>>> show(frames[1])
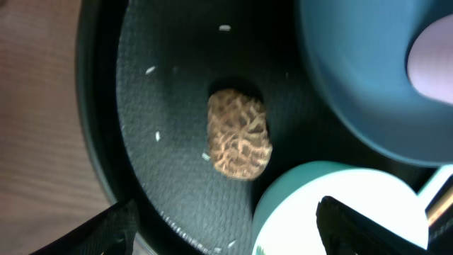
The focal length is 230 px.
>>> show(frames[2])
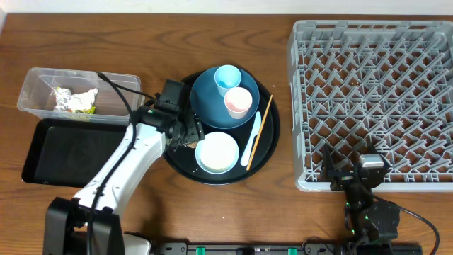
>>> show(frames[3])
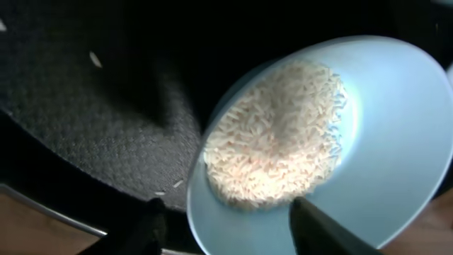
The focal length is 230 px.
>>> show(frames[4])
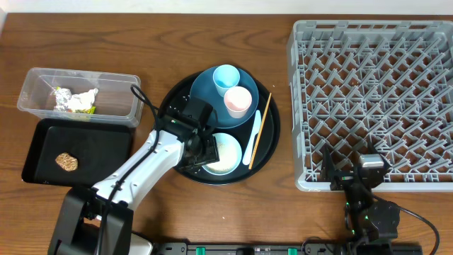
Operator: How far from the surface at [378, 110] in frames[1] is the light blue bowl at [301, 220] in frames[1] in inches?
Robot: 4.1
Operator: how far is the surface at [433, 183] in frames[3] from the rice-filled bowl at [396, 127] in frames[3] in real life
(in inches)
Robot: 1.2
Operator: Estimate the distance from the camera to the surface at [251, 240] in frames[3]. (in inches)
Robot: 5.0
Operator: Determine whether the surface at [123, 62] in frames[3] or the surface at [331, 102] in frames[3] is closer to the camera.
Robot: surface at [123, 62] in frames[3]
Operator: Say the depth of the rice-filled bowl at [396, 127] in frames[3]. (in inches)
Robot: 4.6
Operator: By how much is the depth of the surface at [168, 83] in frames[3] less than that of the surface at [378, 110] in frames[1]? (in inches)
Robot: 2.5
